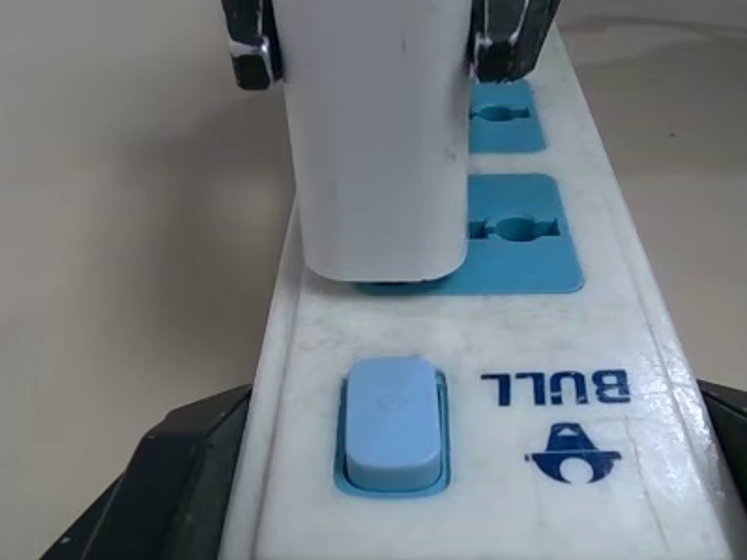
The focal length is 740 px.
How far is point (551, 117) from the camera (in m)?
0.145
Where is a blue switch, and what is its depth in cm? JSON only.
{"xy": [392, 426], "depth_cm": 8.3}
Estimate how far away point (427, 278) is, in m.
0.102
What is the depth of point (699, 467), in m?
0.082
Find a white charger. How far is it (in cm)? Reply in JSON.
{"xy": [369, 92], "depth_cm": 8.3}
